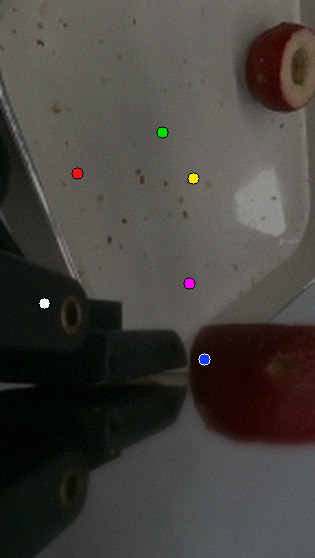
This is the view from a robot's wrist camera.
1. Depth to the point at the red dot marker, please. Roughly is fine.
151 mm
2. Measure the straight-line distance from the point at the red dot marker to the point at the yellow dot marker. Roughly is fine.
51 mm
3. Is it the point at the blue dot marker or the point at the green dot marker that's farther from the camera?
the point at the green dot marker
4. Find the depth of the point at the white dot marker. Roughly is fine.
63 mm
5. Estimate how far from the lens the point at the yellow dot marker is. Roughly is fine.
184 mm
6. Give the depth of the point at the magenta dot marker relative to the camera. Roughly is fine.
198 mm
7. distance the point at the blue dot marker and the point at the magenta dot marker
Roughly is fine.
121 mm
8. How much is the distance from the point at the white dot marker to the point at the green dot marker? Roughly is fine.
120 mm
